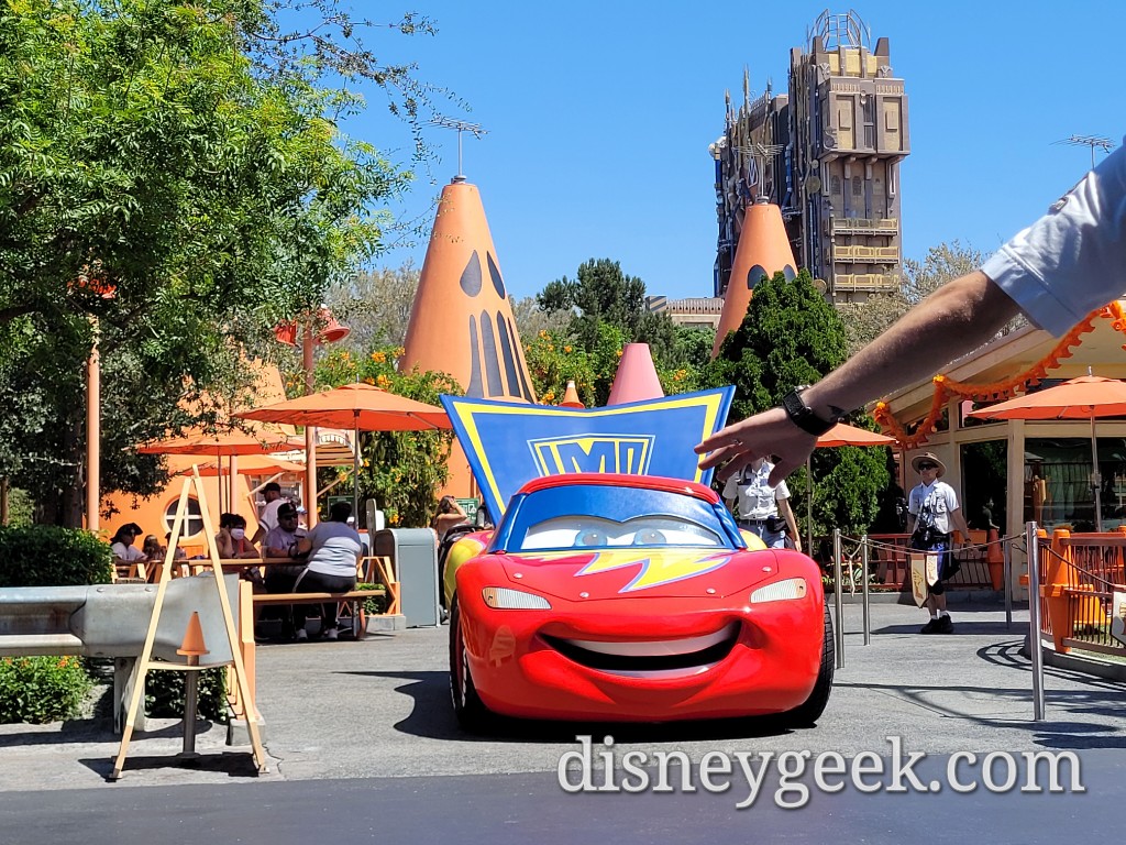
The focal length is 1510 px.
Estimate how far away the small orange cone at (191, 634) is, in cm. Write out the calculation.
Edge pixels: (193, 612), (193, 657)
Actual span ≈ 21.8 cm
Apparent span = 657 - 612 = 45 px
Depth = focal length · actual span / apparent span = 1510 · 21.8 / 45 = 731.5 cm
